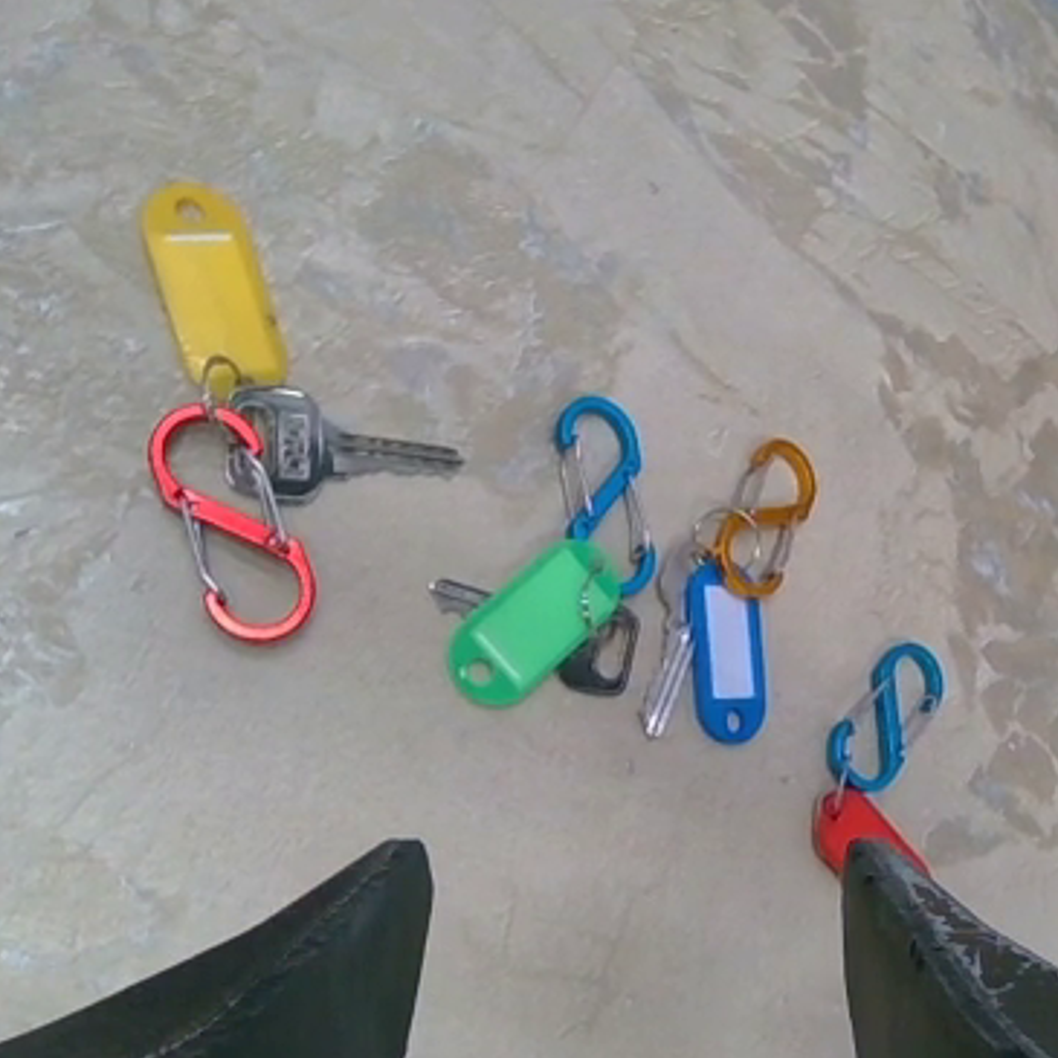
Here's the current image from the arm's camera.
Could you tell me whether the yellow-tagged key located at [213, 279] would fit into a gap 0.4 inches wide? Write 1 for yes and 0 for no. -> 0
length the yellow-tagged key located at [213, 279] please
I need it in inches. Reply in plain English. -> Measured end to end, the yellow-tagged key located at [213, 279] is approximately 1.8 inches.
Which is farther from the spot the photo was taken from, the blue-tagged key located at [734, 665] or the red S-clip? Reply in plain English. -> Between the red S-clip and the blue-tagged key located at [734, 665], the one that lies farther from the camera is the blue-tagged key.
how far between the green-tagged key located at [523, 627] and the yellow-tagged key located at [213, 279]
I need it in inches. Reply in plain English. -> distance from the green-tagged key located at [523, 627] to the yellow-tagged key located at [213, 279] is roughly 3.9 inches
